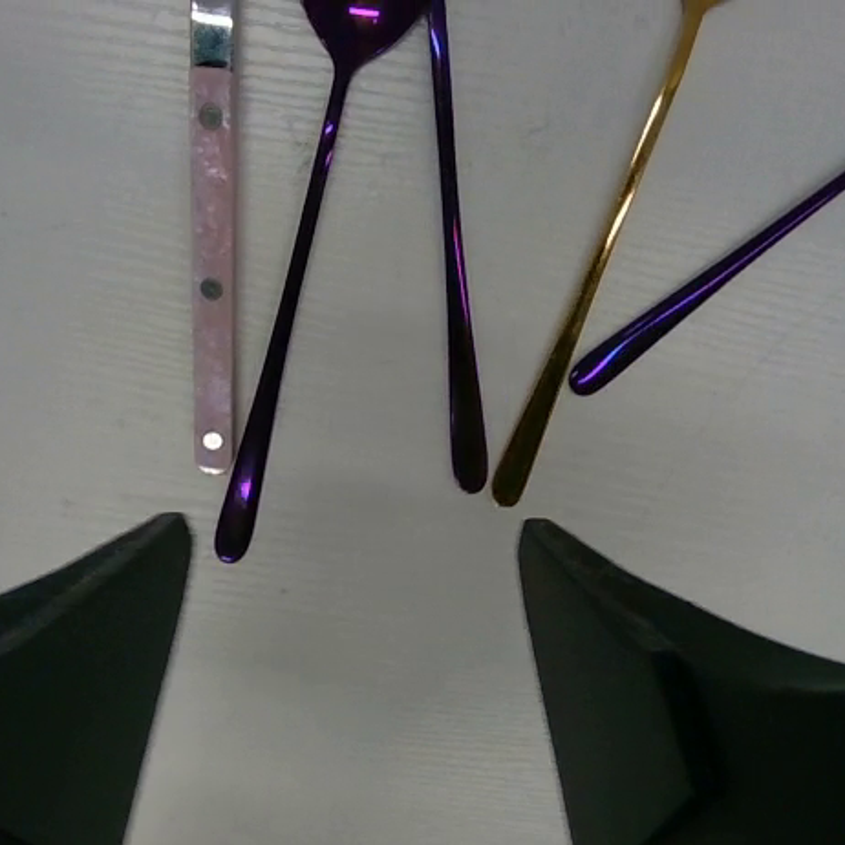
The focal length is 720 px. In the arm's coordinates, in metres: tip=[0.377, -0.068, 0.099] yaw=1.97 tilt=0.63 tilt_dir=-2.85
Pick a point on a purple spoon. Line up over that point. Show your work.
Purple spoon: at (357, 32)
Going straight down, the gripper lands at: (345, 438)
Error right in the image ≈ 0.004 m
Error up in the image ≈ 0.115 m
Image right, in the arm's axes = (cos(yaw), sin(yaw)) = (cos(1.97), sin(1.97)) = (-0.389, 0.921)
Image up, in the arm's axes = (-sin(yaw), cos(yaw)) = (-0.921, -0.389)
Move = error right × image right + error up × image up = 0.004 × (-0.389, 0.921) + 0.115 × (-0.921, -0.389) = (-0.107, -0.041) m
Target = tip + move = (0.377, -0.068) + (-0.107, -0.041) = (0.270, -0.109) m
Distance to move = √((-0.107)² + (-0.041)²) = 0.115 m
Lined up to begin with (within 0.02 m)? 0.115 ≥ 0.02, so no
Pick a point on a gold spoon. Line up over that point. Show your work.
Gold spoon: at (511, 476)
Going straight down, the gripper lands at: (345, 438)
Error right in the image ≈ 0.053 m
Error up in the image ≈ -0.013 m
Image right, in the arm's axes = (cos(yaw), sin(yaw)) = (cos(1.97), sin(1.97)) = (-0.389, 0.921)
Image up, in the arm's axes = (-sin(yaw), cos(yaw)) = (-0.921, -0.389)
Move = error right × image right + error up × image up = 0.053 × (-0.389, 0.921) + (-0.013) × (-0.921, -0.389) = (-0.009, 0.054) m
Target = tip + move = (0.377, -0.068) + (-0.009, 0.054) = (0.368, -0.014) m
Distance to move = √((-0.009)² + 0.054²) = 0.055 m
Lined up to begin with (within 0.02 m)? 0.055 ≥ 0.02, so no
